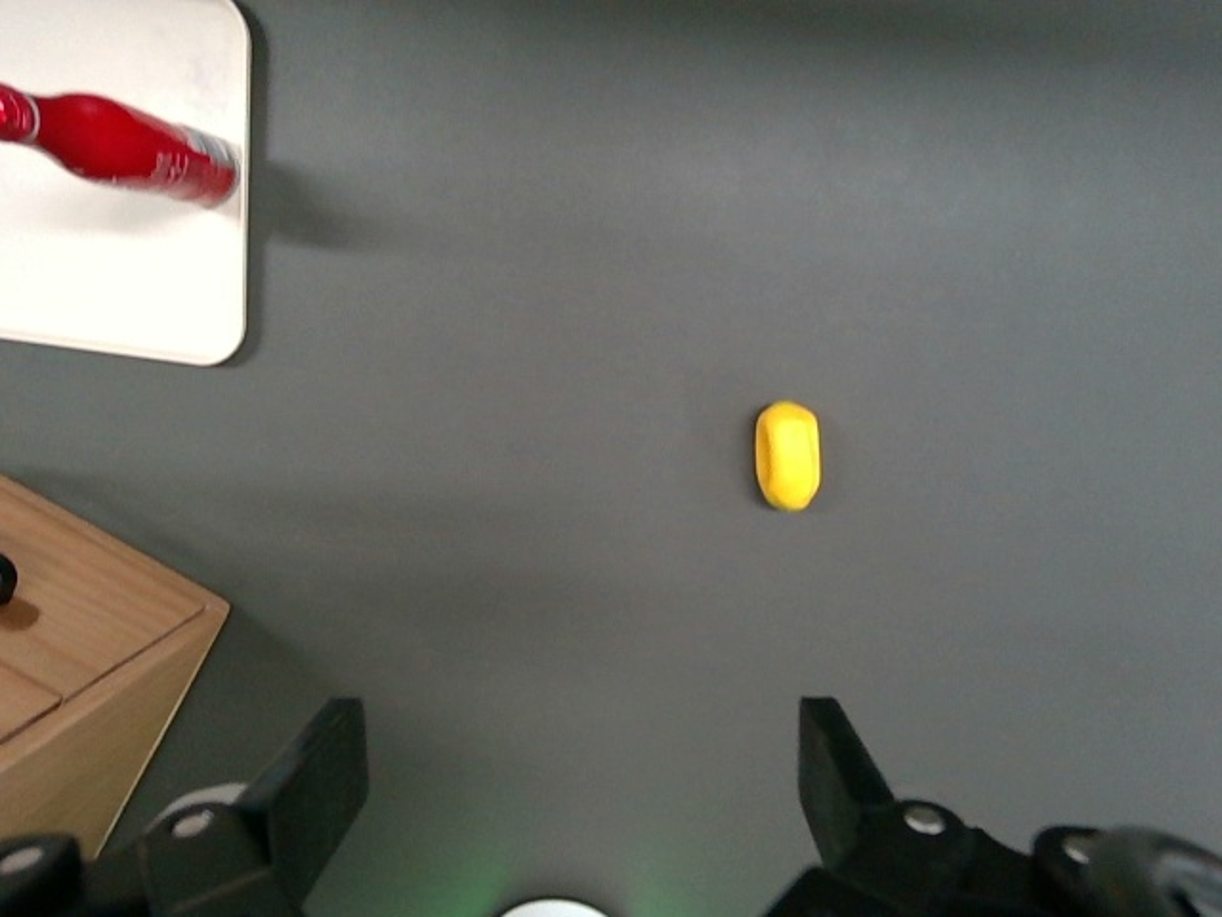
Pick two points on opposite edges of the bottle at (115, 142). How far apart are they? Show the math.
True size ≈ 4.7 cm
Opposite edges: (103, 182), (127, 107)
Apparent size = √((127 - 103)² + (182 - 107)²) = 79 px
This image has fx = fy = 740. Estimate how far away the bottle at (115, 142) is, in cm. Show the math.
Depth = focal length × true size / apparent size = 740 × 4.7 / 79 = 44.0 cm
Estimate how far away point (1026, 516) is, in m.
0.585
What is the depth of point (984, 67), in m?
0.515
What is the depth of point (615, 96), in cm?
52.5
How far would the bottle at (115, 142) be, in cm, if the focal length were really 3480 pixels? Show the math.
Depth = focal length × true size / apparent size = 3480 × 4.7 / 79 = 207.0 cm
